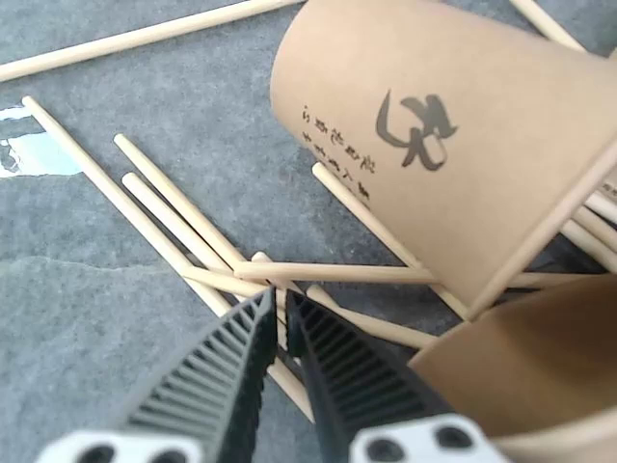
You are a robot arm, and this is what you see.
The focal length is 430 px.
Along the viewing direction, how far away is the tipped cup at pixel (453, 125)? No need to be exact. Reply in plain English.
Its depth is about 9 cm.
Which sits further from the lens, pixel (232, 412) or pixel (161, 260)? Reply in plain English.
Looks like pixel (161, 260).
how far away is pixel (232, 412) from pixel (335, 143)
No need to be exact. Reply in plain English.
Approximately 7 cm.
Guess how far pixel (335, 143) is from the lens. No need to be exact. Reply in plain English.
11 cm.
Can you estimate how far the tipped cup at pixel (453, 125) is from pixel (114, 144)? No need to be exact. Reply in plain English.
Straight line: 13 cm.
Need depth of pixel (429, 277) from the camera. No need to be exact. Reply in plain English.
I'd estimate 15 cm.
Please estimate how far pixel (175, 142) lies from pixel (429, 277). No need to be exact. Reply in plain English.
Straight line: 10 cm.
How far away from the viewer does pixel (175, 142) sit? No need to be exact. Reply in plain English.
Depth: 16 cm.
